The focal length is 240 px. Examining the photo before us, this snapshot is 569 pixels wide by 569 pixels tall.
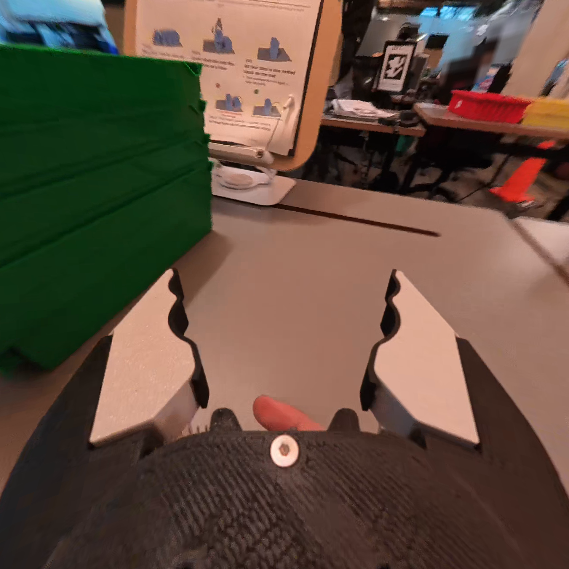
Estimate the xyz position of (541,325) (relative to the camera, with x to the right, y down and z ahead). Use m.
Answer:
(0.301, 0.048, 0.279)

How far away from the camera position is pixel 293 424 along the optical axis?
18.0 cm

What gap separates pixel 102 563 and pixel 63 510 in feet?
0.051

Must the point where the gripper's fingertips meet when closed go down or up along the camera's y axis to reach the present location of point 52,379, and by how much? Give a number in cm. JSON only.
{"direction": "down", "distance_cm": 9.4}

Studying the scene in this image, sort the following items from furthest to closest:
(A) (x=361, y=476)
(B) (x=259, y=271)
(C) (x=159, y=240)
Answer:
(B) (x=259, y=271) > (C) (x=159, y=240) > (A) (x=361, y=476)

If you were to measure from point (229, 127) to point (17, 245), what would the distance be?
323mm

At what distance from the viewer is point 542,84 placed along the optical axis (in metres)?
4.110

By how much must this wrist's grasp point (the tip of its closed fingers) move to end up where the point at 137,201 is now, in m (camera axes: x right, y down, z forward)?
(-0.141, -0.065, 0.075)

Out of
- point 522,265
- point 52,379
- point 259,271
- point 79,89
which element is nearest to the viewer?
point 79,89

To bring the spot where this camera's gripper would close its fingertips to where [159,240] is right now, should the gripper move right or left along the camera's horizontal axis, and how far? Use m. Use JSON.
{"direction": "left", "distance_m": 0.144}

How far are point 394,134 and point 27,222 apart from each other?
1693 mm

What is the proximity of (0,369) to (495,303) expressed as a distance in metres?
0.482

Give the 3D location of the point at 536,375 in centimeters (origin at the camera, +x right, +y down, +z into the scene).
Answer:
(24.2, 8.7, 23.0)

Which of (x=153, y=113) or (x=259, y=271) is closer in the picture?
(x=153, y=113)

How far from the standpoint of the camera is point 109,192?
0.201 metres

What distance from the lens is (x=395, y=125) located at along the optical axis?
4.315ft

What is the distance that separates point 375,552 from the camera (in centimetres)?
3.8

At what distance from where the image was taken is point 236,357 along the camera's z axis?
0.740 feet

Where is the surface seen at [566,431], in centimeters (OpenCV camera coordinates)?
(22.8, 11.9, 19.3)

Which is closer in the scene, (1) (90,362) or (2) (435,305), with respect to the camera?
(1) (90,362)

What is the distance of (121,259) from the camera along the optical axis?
0.763 feet

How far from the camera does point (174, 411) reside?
0.210 feet

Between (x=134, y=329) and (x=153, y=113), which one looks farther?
(x=153, y=113)

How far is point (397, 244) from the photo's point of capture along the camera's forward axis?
0.395m

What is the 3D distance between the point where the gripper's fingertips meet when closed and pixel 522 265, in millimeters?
430

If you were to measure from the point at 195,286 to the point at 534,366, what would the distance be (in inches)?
14.56

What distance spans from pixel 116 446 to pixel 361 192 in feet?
1.972
